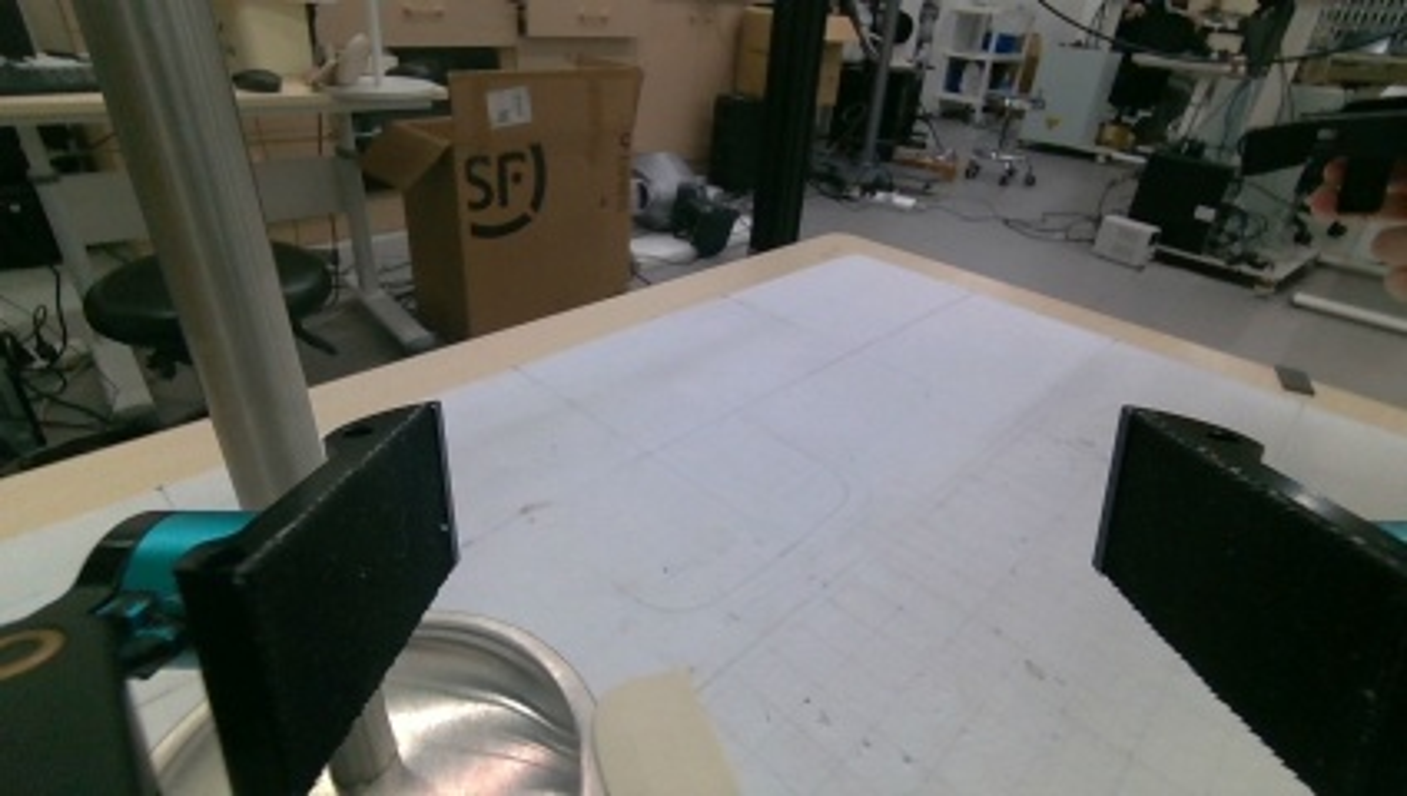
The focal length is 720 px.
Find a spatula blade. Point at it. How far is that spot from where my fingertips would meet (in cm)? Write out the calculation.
Where the fingertips would meet: at (765, 445), depth ≈ 11.4 cm
Spatula blade: at (665, 731), depth ≈ 25.2 cm
Ahead = object depth - fingertip depth = 25.2 - 11.4 = 13.8 cm
Right of the fingertips ≈ -2.3 cm
Down from the fingertips ≈ 11.0 cm
Distance = sqrt(ahead^2 + right^2 + down^2) = sqrt(13.8^2 + (-2.3)^2 + 11.0^2) = 17.8 cm
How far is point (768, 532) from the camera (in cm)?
34.9
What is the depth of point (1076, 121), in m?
4.199
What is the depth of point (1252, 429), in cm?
47.6
